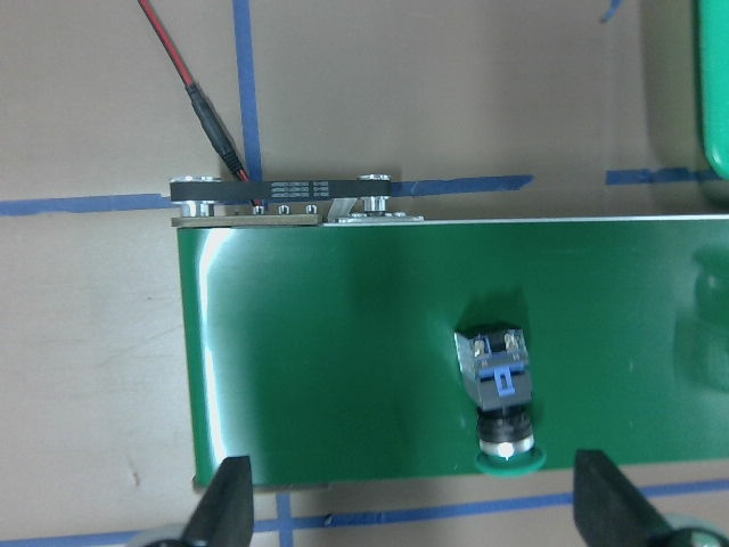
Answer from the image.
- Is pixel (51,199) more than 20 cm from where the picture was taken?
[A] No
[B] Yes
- B
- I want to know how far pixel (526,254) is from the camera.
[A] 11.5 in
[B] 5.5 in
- A
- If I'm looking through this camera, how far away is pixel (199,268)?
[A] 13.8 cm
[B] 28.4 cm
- B
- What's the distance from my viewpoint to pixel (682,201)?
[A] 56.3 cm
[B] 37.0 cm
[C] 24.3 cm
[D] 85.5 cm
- B
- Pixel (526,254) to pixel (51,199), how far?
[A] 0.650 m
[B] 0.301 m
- B
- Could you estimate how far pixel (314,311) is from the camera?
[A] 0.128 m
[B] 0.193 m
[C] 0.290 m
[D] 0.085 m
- C
